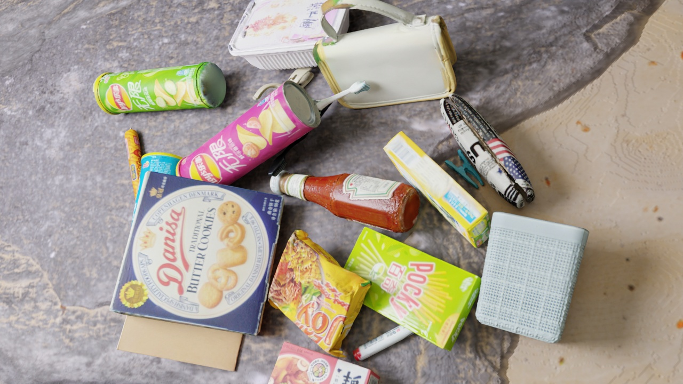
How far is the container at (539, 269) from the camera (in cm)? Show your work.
Edge pixels: (541, 220), (519, 335)
Physical size ≈ 11.9 cm
Apparent size = √((541 − 519)² + (335 − 220)²) = 117 px
Focal length ≈ 490 px
Depth = focal length × physical size ÷ apparent size = 490 × 11.9 ÷ 117 = 49.8 cm
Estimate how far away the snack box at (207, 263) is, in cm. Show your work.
Edge pixels: (127, 241), (272, 267)
Physical size ≈ 18.8 cm
Apparent size = √((272 − 127)² + (267 − 241)²) = 147 px
Depth = focal length × physical size ÷ apparent size = 490 × 18.8 ÷ 147 = 62.7 cm
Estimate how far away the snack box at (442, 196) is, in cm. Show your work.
Edge pixels: (390, 139), (488, 236)
Physical size ≈ 15.8 cm
Apparent size = √((488 − 390)² + (236 − 139)²) = 138 px
Depth = focal length × physical size ÷ apparent size = 490 × 15.8 ÷ 138 = 56.1 cm
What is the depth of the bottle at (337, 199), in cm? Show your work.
Edge pixels: (273, 174), (418, 212)
Physical size ≈ 19.1 cm
Apparent size = √((418 − 273)² + (212 − 174)²) = 150 px
Depth = focal length × physical size ÷ apparent size = 490 × 19.1 ÷ 150 = 62.4 cm
